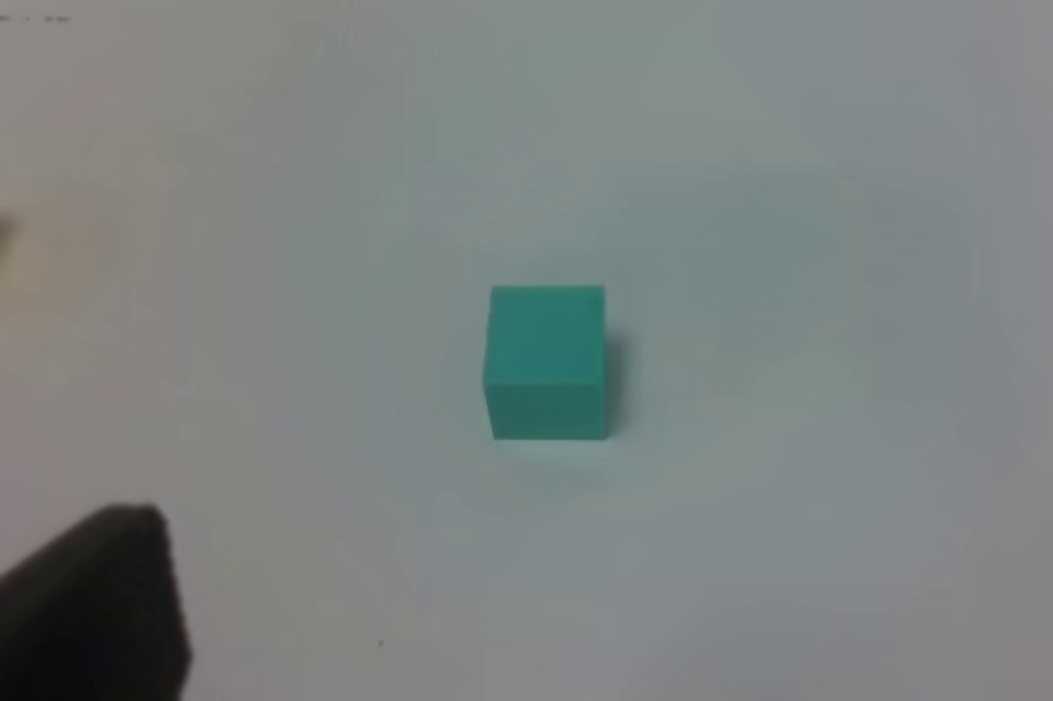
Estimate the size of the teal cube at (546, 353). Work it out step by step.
True size ~ 5.3 cm
Edges: (546, 286), (546, 439)
Size in the image = 439 - 286 = 153 px
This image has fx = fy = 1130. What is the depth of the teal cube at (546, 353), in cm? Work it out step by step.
Depth = focal length * true size / size in the image = 1130 * 5.3 / 153 = 39.1 cm
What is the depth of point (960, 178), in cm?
47.5
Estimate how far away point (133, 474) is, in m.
0.39
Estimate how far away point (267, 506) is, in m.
0.38
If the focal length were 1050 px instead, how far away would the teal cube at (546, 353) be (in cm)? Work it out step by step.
Depth = focal length * true size / size in the image = 1050 * 5.3 / 153 = 36.4 cm
